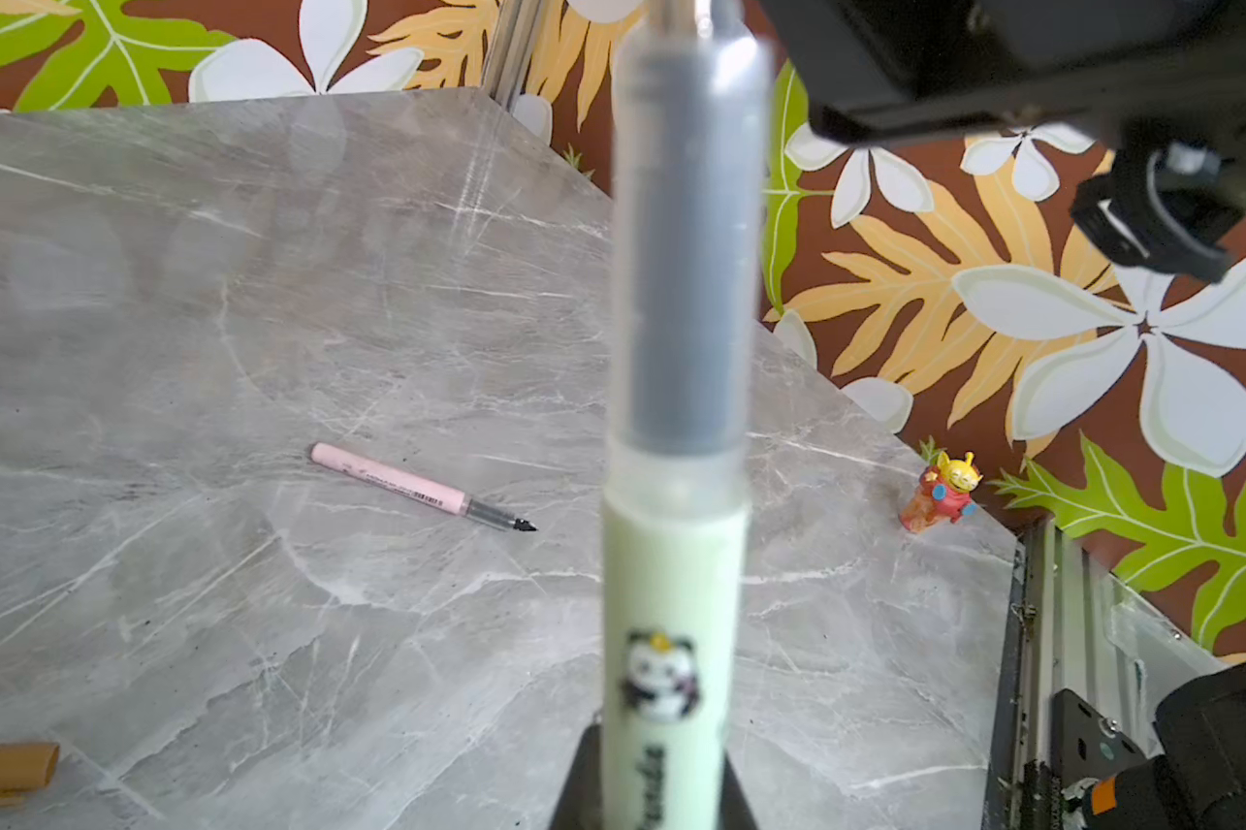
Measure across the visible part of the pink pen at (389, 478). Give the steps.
Actual size ≈ 12.4 cm
Opposite edges: (310, 449), (533, 531)
Size in pixels = √((533 − 310)² + (531 − 449)²) = 238 px
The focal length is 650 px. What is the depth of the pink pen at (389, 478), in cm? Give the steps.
Distance from the camera = focal length × actual size ÷ size in pixels = 650 × 12.4 ÷ 238 = 33.9 cm
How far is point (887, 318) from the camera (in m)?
0.650
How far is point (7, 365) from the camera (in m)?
0.307
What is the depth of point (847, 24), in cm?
9.7
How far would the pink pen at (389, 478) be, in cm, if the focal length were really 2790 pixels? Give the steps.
Distance from the camera = focal length × actual size ÷ size in pixels = 2790 × 12.4 ÷ 238 = 145.4 cm
